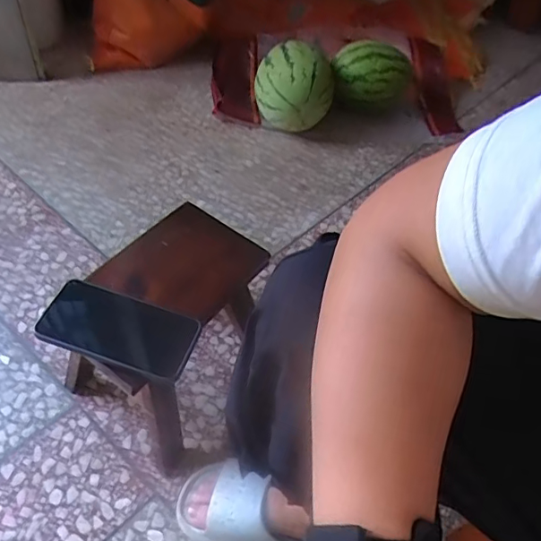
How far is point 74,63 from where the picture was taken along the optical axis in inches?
49.69

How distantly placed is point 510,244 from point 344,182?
0.878 meters

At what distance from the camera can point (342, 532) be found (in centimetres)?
23.7

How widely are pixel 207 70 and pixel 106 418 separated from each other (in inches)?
35.43

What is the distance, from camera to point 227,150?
43.81 inches

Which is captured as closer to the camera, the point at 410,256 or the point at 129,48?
the point at 410,256

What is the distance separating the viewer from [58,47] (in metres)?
1.271

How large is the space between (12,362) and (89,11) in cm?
92.5

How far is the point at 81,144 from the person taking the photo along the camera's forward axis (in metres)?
1.099

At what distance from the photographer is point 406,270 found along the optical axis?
0.837 ft

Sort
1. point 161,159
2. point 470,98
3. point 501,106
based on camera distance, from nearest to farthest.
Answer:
point 161,159, point 470,98, point 501,106

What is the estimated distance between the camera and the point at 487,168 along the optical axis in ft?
0.749

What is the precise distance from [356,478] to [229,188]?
84.9cm

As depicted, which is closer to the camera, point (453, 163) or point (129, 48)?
point (453, 163)

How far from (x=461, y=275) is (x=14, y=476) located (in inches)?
25.78

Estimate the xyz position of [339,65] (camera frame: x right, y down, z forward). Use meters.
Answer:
(0.160, -0.472, 1.200)

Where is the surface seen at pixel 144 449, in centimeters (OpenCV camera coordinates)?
(-17.1, 24.3, 70.7)

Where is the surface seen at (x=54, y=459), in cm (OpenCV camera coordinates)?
(-28.6, 25.0, 68.7)

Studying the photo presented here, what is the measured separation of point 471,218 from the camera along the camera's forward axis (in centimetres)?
23.0

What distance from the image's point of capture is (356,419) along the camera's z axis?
250 millimetres

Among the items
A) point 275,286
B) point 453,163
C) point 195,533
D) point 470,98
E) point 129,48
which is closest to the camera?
point 453,163

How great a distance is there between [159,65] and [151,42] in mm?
72

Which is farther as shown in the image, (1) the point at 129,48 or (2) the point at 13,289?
(1) the point at 129,48
